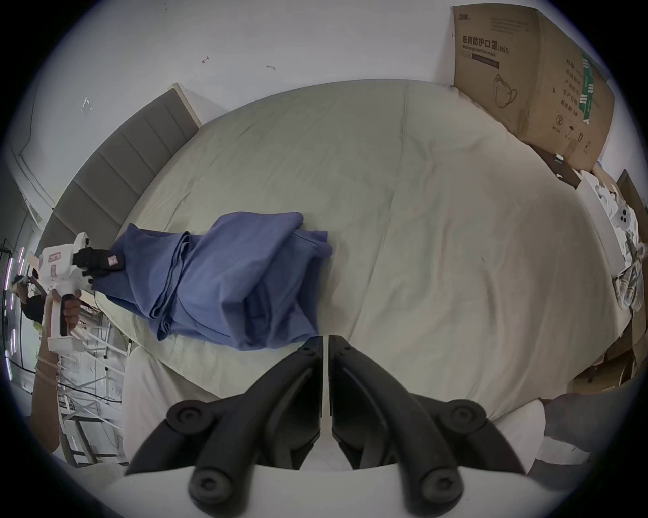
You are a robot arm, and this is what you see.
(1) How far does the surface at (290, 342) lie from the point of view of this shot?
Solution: The depth is 17.9 centimetres.
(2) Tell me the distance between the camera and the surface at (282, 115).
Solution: Estimated at 50.1 centimetres.
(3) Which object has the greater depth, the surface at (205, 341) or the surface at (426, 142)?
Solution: The surface at (426, 142) is more distant.
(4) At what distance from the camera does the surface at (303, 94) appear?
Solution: I'd estimate 60.8 centimetres.
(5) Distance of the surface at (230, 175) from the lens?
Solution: I'd estimate 37.2 centimetres.
